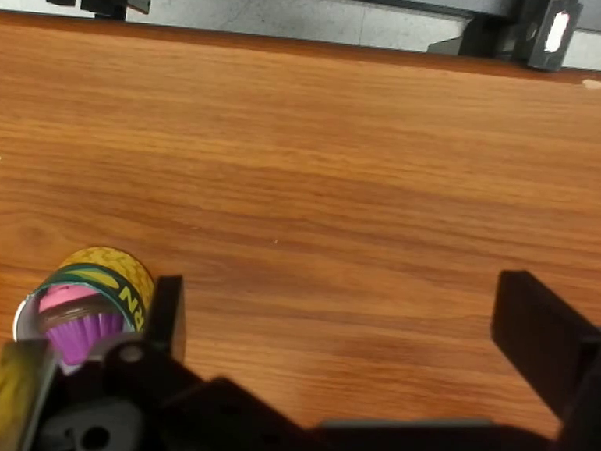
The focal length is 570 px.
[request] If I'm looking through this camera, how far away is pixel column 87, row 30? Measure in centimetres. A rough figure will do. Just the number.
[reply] 29
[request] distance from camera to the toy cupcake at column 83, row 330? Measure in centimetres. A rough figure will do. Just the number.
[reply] 29
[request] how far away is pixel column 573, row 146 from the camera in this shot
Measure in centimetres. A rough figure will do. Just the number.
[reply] 32
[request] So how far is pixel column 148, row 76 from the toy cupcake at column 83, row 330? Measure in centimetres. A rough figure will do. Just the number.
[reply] 14
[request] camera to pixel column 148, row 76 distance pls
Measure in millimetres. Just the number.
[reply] 301
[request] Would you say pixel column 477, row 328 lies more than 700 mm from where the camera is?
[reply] No.
